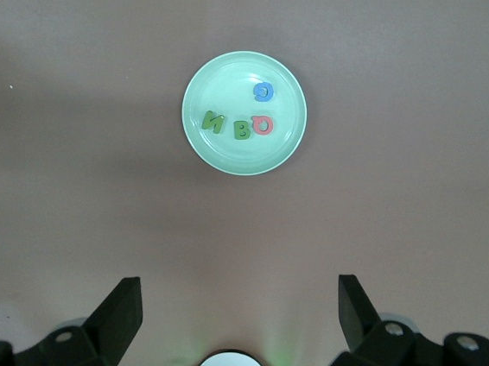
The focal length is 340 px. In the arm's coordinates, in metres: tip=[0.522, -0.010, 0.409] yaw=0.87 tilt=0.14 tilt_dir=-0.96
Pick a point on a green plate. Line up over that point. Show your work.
Green plate: at (244, 110)
Spot straight below the gripper: (261, 135)
Offset right in the picture: about -0.028 m
Offset up in the picture: about 0.041 m
Picture right, in the arm's axes = (cos(yaw), sin(yaw)) = (cos(0.87), sin(0.87)) = (0.645, 0.764)
Picture up, in the arm's axes = (-sin(yaw), cos(yaw)) = (-0.764, 0.645)
Move = offset right * picture right + offset up * picture up = -0.028 * (0.645, 0.764) + 0.041 * (-0.764, 0.645) = (-0.049, 0.005) m
New position = tip + move = (0.522, -0.010) + (-0.049, 0.005) = (0.473, -0.005) m
Length of the move = sqrt((-0.049)^2 + 0.005^2) = 0.049 m
Lined up before the move (within 0.02 m)? 0.049 >= 0.02, so no
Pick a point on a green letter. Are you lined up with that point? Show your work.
Green letter: at (209, 122)
Spot straight below the gripper: (261, 135)
Offset right in the picture: about -0.085 m
Offset up in the picture: about 0.024 m
Picture right, in the arm's axes = (cos(yaw), sin(yaw)) = (cos(0.87), sin(0.87)) = (0.645, 0.764)
Picture up, in the arm's axes = (-sin(yaw), cos(yaw)) = (-0.764, 0.645)
Move = offset right * picture right + offset up * picture up = -0.085 * (0.645, 0.764) + 0.024 * (-0.764, 0.645) = (-0.073, -0.049) m
New position = tip + move = (0.522, -0.010) + (-0.073, -0.049) = (0.449, -0.059) m
Length of the move = sqrt((-0.073)^2 + (-0.049)^2) = 0.088 m
Lined up (within 0.02 m)? 0.088 >= 0.02, so no
